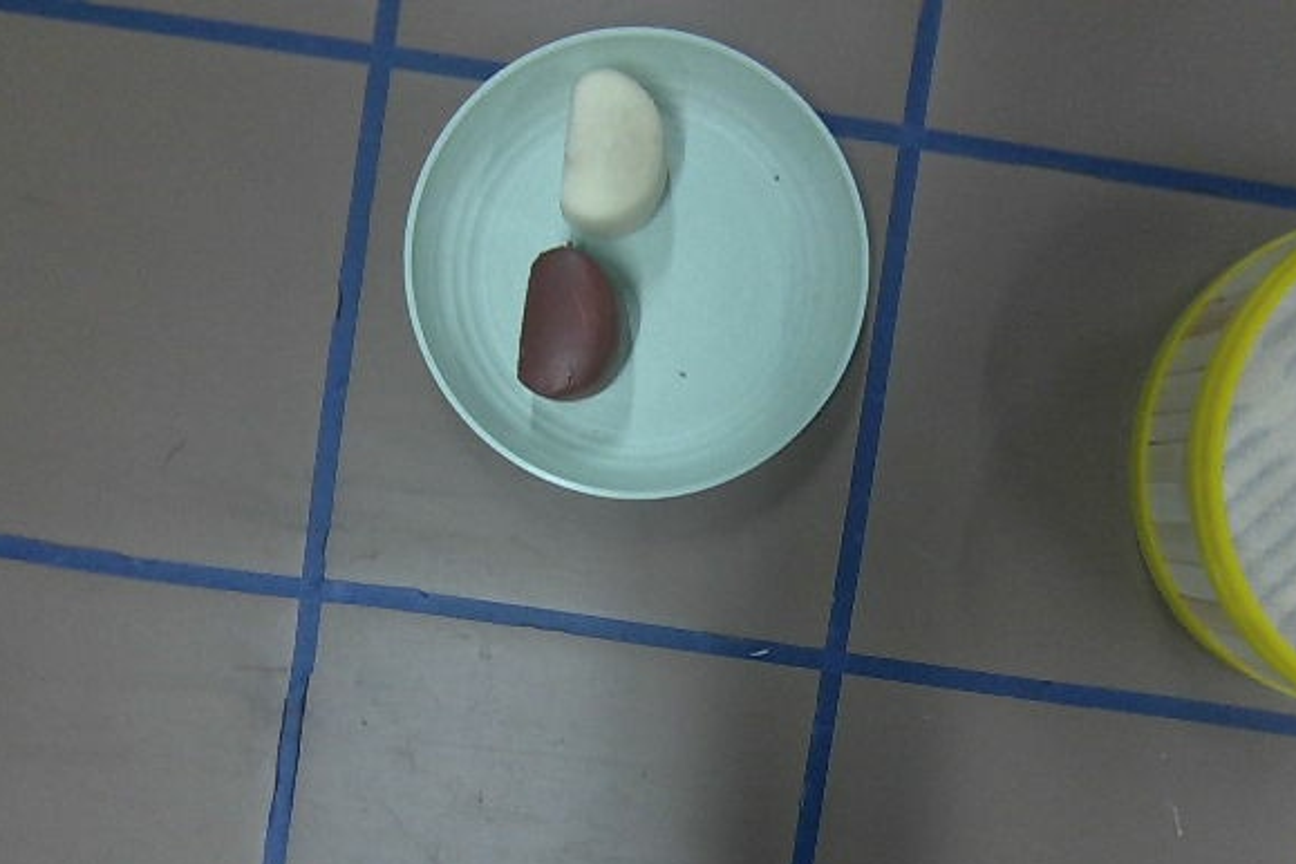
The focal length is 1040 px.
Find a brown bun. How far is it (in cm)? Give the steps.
Location: (571, 321)
Endpoints: (561, 398), (585, 253)
Size in pixels = √((585 − 561)² + (398 − 253)²) = 147 px
Physical size ≈ 6.2 cm
Depth = focal length × physical size ÷ size in pixels = 1040 × 6.2 ÷ 147 = 43.9 cm
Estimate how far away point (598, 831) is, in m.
0.481
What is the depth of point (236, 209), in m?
0.467
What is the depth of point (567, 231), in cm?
46.7
